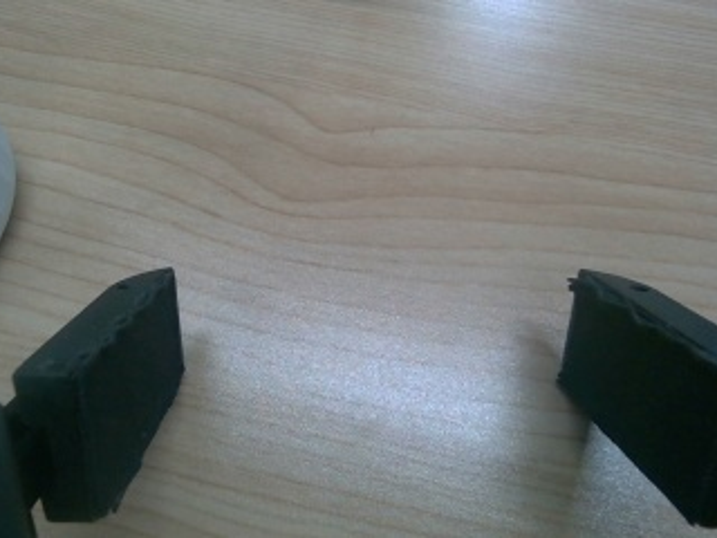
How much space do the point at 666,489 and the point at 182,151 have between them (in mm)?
126

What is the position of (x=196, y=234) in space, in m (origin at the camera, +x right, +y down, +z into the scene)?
(-0.040, -0.009, 0.118)

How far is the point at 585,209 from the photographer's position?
0.416 feet

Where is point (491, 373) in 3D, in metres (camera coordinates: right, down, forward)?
(0.028, 0.022, 0.106)

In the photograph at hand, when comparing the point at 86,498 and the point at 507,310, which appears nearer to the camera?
the point at 86,498

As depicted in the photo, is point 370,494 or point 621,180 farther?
point 621,180

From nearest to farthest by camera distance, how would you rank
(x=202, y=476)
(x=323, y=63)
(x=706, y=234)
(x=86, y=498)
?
(x=86, y=498)
(x=202, y=476)
(x=706, y=234)
(x=323, y=63)

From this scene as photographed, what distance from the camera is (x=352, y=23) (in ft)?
0.514

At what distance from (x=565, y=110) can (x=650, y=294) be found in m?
0.080

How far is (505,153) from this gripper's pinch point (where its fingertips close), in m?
0.057

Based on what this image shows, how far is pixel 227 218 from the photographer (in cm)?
12.1

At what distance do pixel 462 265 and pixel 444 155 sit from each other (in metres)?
0.033

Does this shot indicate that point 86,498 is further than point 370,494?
No

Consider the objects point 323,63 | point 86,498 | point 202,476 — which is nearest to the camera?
point 86,498

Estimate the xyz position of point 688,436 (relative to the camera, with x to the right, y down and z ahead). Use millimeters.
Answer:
(44, 22, 67)

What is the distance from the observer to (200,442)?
0.096 m

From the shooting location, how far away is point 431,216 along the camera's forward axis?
12.4 centimetres

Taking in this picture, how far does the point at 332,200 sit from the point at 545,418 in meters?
0.070

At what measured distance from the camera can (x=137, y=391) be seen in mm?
71

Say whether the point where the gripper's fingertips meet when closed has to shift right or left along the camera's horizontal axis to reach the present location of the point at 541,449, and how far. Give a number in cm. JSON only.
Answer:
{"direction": "right", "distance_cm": 3.4}

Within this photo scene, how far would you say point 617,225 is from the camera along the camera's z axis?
12.5 cm

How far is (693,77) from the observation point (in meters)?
0.151

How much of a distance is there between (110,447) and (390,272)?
0.070m

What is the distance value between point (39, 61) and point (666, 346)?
6.94 inches

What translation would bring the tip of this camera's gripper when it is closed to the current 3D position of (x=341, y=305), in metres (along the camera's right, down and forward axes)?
(-0.006, 0.002, -0.001)

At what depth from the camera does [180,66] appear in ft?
0.476

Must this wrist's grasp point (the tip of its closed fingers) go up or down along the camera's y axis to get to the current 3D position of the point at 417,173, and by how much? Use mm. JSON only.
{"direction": "up", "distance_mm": 32}
